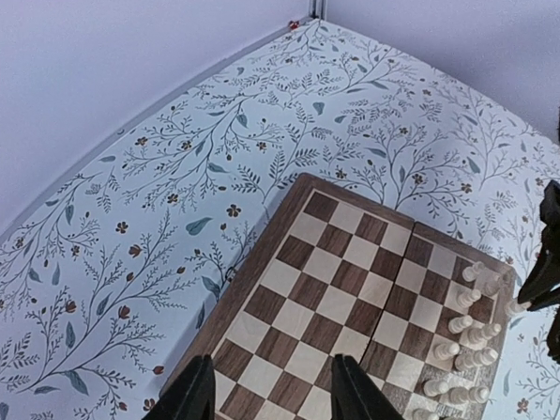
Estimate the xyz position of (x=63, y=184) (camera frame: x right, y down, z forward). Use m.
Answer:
(-0.320, -0.037, 0.398)

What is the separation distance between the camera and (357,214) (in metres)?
0.340

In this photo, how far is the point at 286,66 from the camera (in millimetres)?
530

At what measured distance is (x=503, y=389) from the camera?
0.826 ft

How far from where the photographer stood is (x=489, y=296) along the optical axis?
0.938 feet

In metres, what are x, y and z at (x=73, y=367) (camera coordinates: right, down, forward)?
(-0.223, 0.172, 0.268)

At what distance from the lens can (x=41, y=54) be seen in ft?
0.980

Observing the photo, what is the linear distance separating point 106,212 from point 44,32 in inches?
10.05

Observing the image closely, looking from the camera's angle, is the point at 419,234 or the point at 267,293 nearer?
the point at 267,293

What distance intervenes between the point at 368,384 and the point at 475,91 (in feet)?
2.061

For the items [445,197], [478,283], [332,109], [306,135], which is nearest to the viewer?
[478,283]

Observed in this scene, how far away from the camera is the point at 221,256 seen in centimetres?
34.3

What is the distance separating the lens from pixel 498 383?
25.6 cm

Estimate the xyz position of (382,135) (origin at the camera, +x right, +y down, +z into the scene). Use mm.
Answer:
(148, -107, 438)

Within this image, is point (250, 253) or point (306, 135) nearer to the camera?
point (250, 253)

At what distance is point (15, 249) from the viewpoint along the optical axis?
341 millimetres

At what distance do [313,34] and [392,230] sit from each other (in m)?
0.476

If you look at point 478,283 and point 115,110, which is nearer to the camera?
point 478,283

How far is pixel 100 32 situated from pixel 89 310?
0.366 metres

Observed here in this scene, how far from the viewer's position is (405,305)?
0.286 meters

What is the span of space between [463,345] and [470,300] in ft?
0.149

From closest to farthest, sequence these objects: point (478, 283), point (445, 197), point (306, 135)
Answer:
point (478, 283) → point (445, 197) → point (306, 135)

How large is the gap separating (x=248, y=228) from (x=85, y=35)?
0.345m
